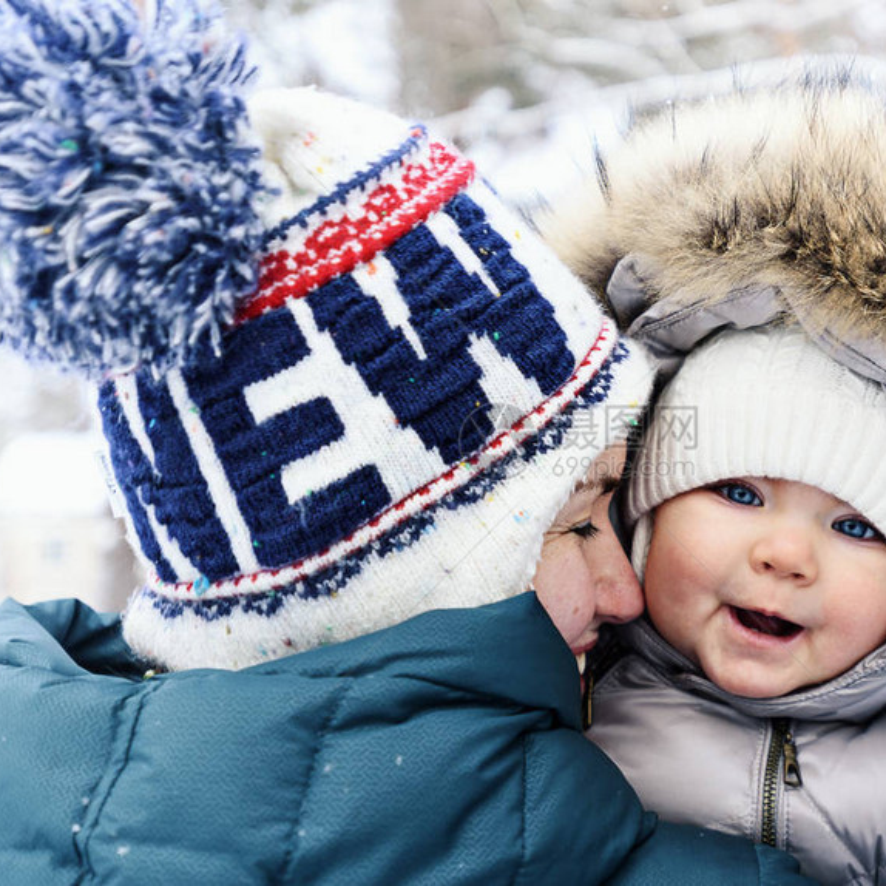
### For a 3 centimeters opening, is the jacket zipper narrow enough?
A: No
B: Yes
B

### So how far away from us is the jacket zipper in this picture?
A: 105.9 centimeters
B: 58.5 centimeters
B

